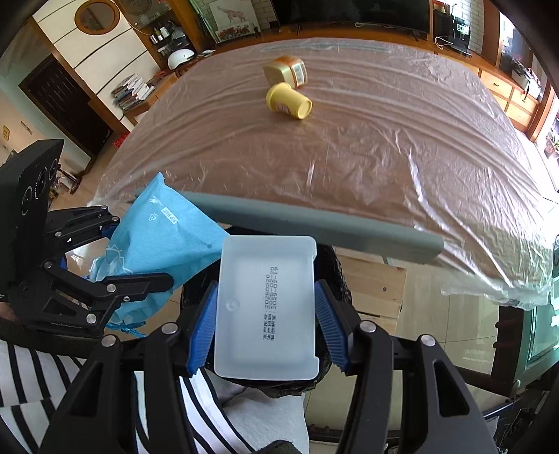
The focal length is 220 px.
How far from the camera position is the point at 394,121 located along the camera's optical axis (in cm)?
17.2

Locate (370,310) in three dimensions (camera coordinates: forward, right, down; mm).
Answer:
(425, 226, 166)

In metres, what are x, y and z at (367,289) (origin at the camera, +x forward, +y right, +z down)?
(0.444, 0.222, 0.121)

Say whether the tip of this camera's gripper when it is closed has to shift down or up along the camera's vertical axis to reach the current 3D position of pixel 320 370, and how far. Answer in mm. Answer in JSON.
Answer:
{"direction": "down", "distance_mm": 118}

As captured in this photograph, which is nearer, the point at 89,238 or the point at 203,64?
the point at 89,238

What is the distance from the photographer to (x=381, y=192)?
0.489 feet

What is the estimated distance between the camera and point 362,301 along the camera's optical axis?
43.7 centimetres

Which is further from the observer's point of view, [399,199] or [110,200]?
[110,200]

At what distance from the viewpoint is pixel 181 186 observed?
21.1 centimetres

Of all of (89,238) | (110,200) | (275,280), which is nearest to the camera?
(275,280)

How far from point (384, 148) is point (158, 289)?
21.7 cm

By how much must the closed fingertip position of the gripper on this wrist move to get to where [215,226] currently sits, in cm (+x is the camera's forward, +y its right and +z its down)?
(1.7, -3.9, -4.3)

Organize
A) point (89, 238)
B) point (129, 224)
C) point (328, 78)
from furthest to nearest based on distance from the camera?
point (328, 78), point (89, 238), point (129, 224)

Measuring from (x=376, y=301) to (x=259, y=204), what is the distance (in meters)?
0.407

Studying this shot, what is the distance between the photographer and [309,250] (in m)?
0.116

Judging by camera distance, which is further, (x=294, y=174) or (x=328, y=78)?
(x=328, y=78)

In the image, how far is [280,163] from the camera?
0.610 feet

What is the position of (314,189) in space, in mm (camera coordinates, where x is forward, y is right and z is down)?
(166, 36, -37)

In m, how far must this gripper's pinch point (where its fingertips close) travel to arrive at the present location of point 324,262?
0.141

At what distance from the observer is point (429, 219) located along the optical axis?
0.129 metres

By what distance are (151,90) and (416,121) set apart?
6.410 feet

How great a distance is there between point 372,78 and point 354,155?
0.537ft

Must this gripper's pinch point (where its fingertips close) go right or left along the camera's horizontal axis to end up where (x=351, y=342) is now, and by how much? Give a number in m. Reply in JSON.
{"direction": "right", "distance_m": 0.029}

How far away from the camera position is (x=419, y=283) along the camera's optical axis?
784mm

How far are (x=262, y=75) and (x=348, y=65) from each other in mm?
136

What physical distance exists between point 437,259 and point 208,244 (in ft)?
0.536

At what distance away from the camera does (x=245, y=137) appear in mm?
214
